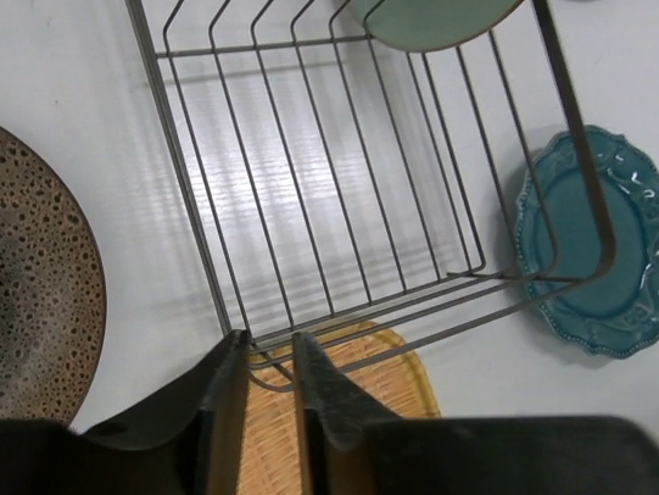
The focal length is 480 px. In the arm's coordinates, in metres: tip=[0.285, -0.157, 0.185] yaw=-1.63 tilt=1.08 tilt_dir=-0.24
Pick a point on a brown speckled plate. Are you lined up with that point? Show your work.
Brown speckled plate: at (0, 283)
Where the gripper would land if it went straight down: (195, 352)
Error right in the image ~ -0.115 m
Error up in the image ~ 0.039 m
Image right, in the arm's axes = (cos(yaw), sin(yaw)) = (cos(-1.63), sin(-1.63)) = (-0.059, -0.998)
Image up, in the arm's axes = (-sin(yaw), cos(yaw)) = (0.998, -0.059)
Move = error right * image right + error up * image up = -0.115 * (-0.059, -0.998) + 0.039 * (0.998, -0.059) = (0.046, 0.112) m
Target = tip + move = (0.285, -0.157) + (0.046, 0.112) = (0.331, -0.045) m
Length of the move = sqrt(0.046**2 + 0.112**2) = 0.121 m
Lined up (within 0.02 m)? 0.121 >= 0.02, so no
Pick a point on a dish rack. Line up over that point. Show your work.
Dish rack: at (334, 195)
Where the gripper would land if it went straight down: (195, 352)
Error right in the image ~ 0.099 m
Error up in the image ~ 0.116 m
Image right, in the arm's axes = (cos(yaw), sin(yaw)) = (cos(-1.63), sin(-1.63)) = (-0.059, -0.998)
Image up, in the arm's axes = (-sin(yaw), cos(yaw)) = (0.998, -0.059)
Move = error right * image right + error up * image up = 0.099 * (-0.059, -0.998) + 0.116 * (0.998, -0.059) = (0.110, -0.106) m
Target = tip + move = (0.285, -0.157) + (0.110, -0.106) = (0.395, -0.263) m
Length of the move = sqrt(0.110**2 + (-0.106)**2) = 0.153 m
Lined up to begin with (within 0.02 m)? 0.153 >= 0.02, so no
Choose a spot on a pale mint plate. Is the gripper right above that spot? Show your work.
Pale mint plate: at (420, 18)
Where the gripper would land if it went straight down: (195, 352)
Error right in the image ~ 0.132 m
Error up in the image ~ 0.218 m
Image right, in the arm's axes = (cos(yaw), sin(yaw)) = (cos(-1.63), sin(-1.63)) = (-0.059, -0.998)
Image up, in the arm's axes = (-sin(yaw), cos(yaw)) = (0.998, -0.059)
Move = error right * image right + error up * image up = 0.132 * (-0.059, -0.998) + 0.218 * (0.998, -0.059) = (0.210, -0.145) m
Target = tip + move = (0.285, -0.157) + (0.210, -0.145) = (0.495, -0.302) m
Length of the move = sqrt(0.210**2 + (-0.145)**2) = 0.255 m
Lined up (within 0.02 m)? 0.255 >= 0.02, so no
